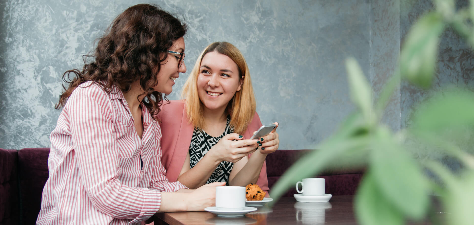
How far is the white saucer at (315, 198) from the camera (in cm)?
132.8
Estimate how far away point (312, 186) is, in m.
1.373
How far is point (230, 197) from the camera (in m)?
1.005
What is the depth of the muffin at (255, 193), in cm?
124.4
